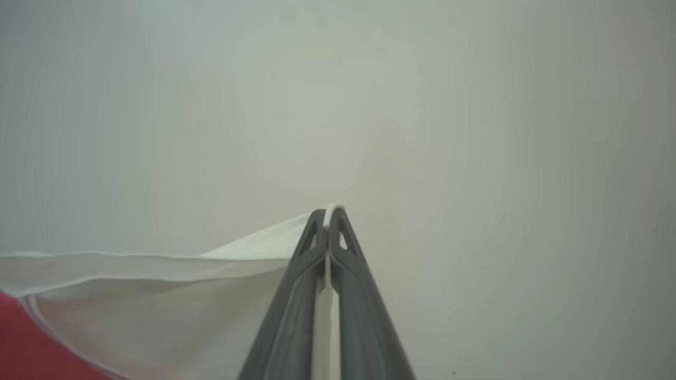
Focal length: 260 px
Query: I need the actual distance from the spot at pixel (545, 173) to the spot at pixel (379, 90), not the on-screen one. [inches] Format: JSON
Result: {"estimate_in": 14.3}
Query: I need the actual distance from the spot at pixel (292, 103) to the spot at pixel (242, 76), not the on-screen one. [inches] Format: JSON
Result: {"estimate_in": 5.1}
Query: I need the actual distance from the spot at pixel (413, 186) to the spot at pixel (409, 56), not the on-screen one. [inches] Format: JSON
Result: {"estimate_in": 10.7}
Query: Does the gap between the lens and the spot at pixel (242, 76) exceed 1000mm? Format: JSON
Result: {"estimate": false}
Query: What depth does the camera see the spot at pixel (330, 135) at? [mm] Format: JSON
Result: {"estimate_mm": 541}
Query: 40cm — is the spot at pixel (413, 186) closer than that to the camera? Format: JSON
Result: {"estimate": false}
